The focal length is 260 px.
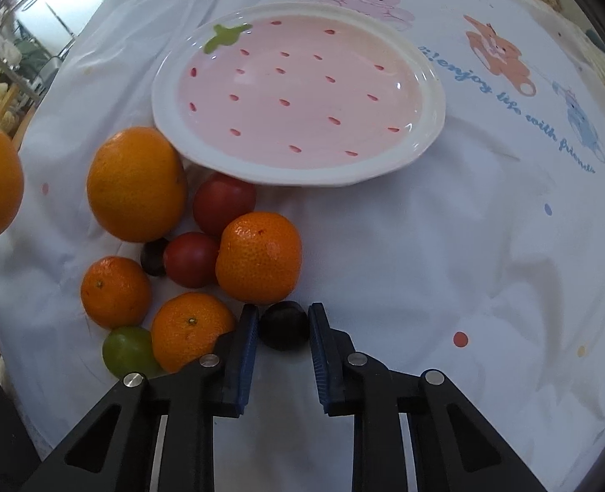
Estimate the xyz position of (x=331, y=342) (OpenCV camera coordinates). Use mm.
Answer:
(11, 35, 88)

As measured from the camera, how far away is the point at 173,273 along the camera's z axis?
11.6cm

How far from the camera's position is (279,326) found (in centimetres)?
11.0

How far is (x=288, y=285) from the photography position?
0.360 feet

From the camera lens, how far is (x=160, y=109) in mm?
124

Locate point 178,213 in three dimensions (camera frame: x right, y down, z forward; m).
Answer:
(-0.064, -0.017, 0.121)

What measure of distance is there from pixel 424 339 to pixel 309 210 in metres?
0.092

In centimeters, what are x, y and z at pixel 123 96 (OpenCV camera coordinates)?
(-13.8, -12.0, 14.0)

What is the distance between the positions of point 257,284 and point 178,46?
0.193 meters

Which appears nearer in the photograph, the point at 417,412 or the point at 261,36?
the point at 417,412

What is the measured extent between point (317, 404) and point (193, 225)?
0.377 feet

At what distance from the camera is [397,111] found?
0.484ft

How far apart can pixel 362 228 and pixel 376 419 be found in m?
0.096

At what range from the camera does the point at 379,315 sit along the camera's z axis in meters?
0.121

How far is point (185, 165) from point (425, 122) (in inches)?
5.81

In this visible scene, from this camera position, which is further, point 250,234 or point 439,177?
point 439,177

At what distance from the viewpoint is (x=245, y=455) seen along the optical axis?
9.5 cm

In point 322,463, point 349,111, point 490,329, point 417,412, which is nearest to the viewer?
point 417,412

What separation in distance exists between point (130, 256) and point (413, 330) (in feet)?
0.542

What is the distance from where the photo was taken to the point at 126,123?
137mm

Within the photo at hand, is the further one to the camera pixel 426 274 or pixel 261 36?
pixel 261 36

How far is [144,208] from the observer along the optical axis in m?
0.103

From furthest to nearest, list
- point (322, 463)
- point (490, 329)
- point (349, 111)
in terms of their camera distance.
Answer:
point (349, 111) → point (490, 329) → point (322, 463)
